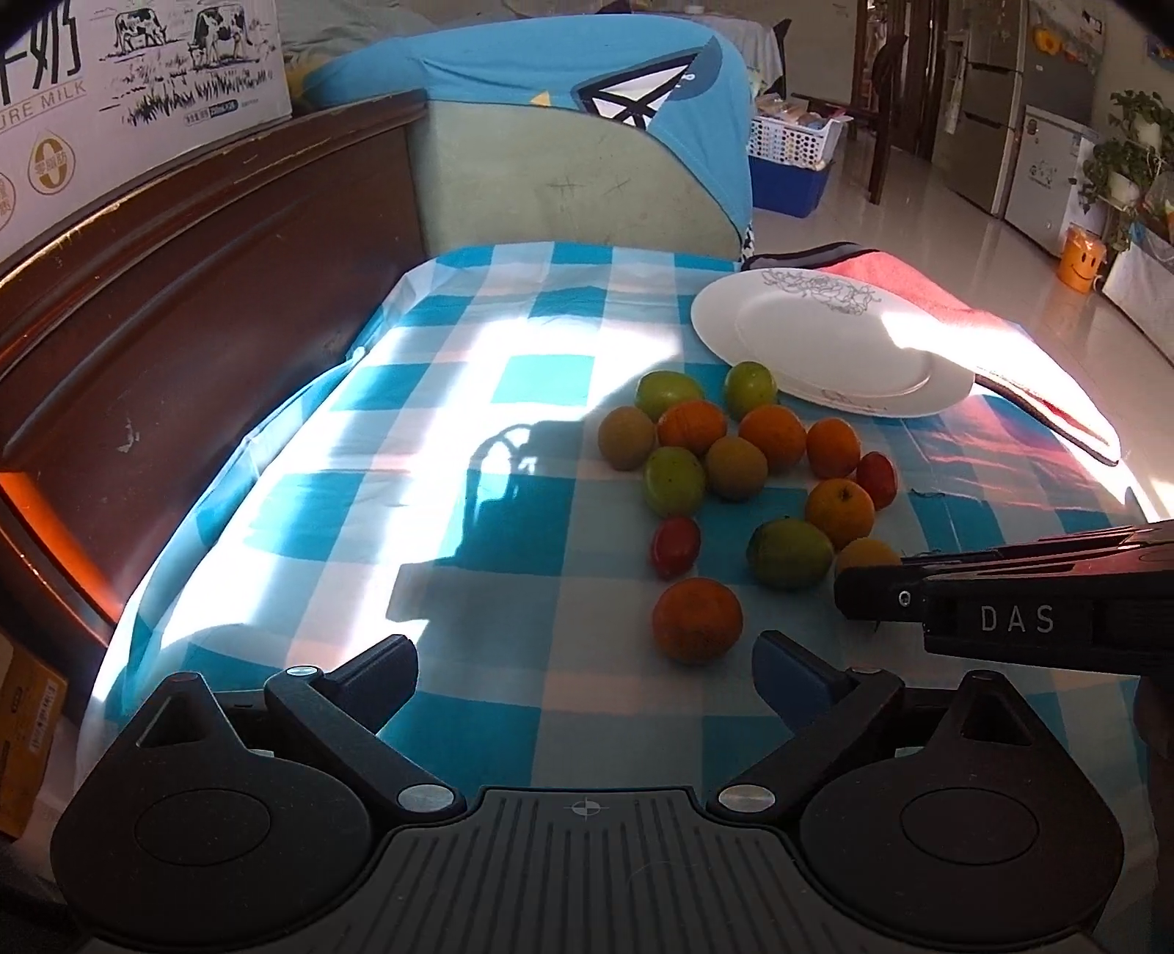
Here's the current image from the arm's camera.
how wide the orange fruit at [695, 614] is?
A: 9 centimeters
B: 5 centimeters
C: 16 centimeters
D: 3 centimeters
D
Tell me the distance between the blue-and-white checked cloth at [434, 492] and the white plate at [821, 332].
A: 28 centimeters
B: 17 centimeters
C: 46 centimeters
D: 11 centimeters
A
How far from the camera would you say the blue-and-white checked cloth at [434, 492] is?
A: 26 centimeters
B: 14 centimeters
A
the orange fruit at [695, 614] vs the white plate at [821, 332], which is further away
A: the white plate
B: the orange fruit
A
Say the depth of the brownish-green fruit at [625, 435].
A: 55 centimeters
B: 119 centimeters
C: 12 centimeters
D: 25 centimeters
D
